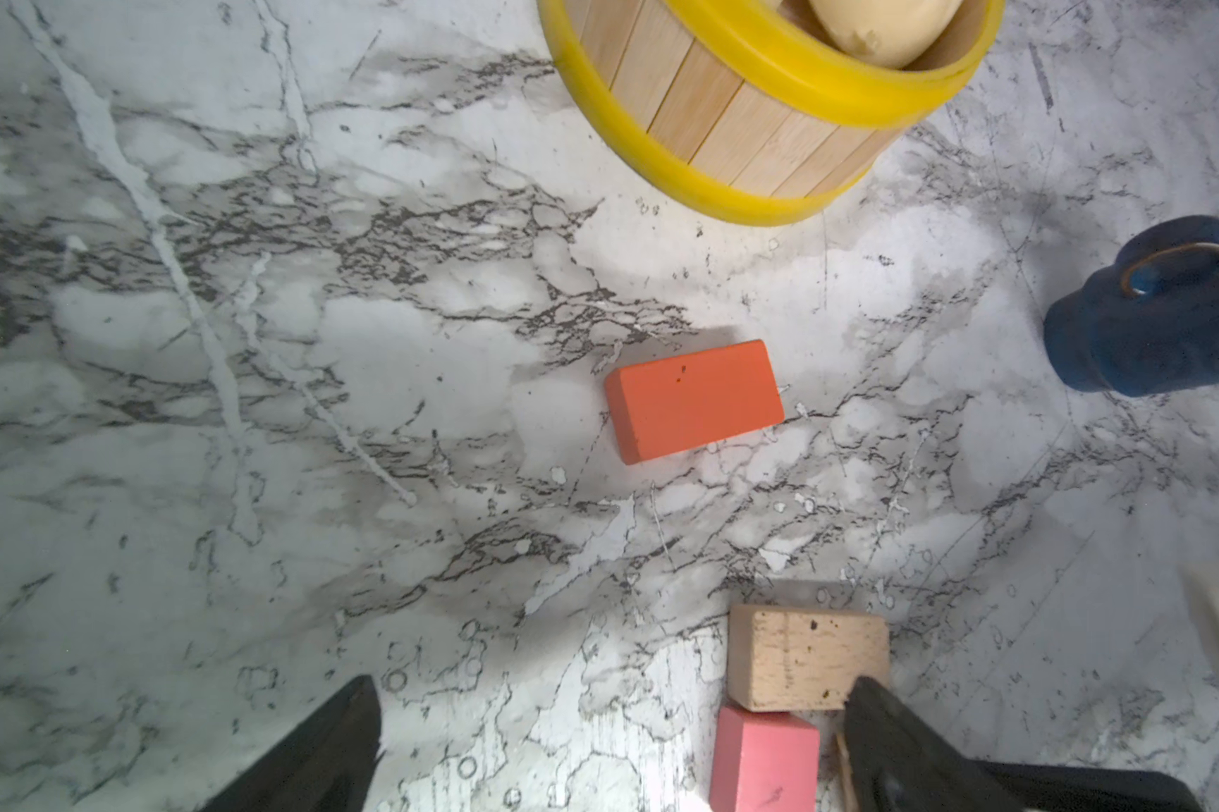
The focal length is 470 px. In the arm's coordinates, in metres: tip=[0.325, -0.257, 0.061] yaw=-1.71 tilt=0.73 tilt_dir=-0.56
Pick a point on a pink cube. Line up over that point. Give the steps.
Pink cube: at (766, 755)
Where the gripper would land: (542, 645)
Error right in the image ~ 0.069 m
Error up in the image ~ -0.034 m
Image right, in the arm's axes = (cos(yaw), sin(yaw)) = (cos(-1.71), sin(-1.71)) = (-0.139, -0.990)
Image up, in the arm's axes = (-sin(yaw), cos(yaw)) = (0.990, -0.139)
Move = error right * image right + error up * image up = 0.069 * (-0.139, -0.990) + (-0.034) * (0.990, -0.139) = (-0.043, -0.064) m
Target = tip + move = (0.325, -0.257) + (-0.043, -0.064) = (0.282, -0.321) m
Length of the move = sqrt((-0.043)**2 + (-0.064)**2) = 0.077 m
Lined up before the move (within 0.02 m)? 0.077 >= 0.02, so no
